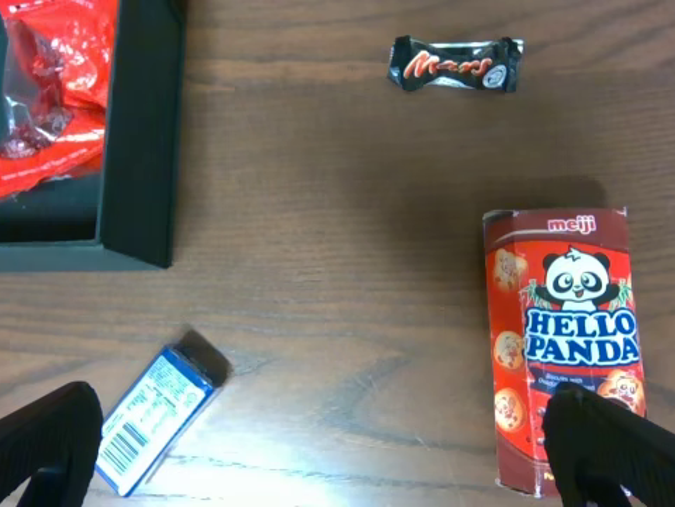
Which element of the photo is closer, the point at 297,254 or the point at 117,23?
the point at 117,23

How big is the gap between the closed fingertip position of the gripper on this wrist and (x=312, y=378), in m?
0.183

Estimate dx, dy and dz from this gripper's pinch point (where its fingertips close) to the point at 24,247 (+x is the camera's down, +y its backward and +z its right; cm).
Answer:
(-3.7, -10.6, -13.9)

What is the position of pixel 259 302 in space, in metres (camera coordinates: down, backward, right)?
(0.030, -0.283, -0.049)

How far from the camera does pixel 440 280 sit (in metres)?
0.281

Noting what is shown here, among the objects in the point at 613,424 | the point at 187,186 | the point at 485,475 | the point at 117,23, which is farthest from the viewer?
the point at 187,186

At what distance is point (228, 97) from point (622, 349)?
27.6 cm

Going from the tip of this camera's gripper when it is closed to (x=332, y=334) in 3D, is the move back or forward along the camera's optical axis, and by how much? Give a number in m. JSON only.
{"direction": "forward", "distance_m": 0.183}

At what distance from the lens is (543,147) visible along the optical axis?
0.295m

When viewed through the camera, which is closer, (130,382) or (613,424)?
(613,424)

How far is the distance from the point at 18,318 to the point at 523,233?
0.312 metres

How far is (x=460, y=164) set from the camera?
11.62 inches

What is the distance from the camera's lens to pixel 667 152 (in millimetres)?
291

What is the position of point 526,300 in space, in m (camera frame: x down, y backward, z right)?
(0.024, -0.236, 0.096)

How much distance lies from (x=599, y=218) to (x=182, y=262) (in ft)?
0.791

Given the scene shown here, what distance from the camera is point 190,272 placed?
28.8cm

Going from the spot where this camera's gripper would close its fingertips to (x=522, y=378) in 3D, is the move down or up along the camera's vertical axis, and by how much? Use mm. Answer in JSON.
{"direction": "down", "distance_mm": 28}

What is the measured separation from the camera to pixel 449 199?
0.291m

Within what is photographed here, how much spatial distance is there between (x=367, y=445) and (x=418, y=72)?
0.230 metres

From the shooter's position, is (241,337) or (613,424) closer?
(613,424)

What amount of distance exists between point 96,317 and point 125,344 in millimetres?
27

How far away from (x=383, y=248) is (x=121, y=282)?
169mm

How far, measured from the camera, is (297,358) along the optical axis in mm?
276

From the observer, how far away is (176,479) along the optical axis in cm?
26.5

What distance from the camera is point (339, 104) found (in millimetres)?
306

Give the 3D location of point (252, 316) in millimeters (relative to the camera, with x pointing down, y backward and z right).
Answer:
(39, -282, -53)

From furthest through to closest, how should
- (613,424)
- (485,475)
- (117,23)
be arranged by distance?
(485,475) > (117,23) > (613,424)
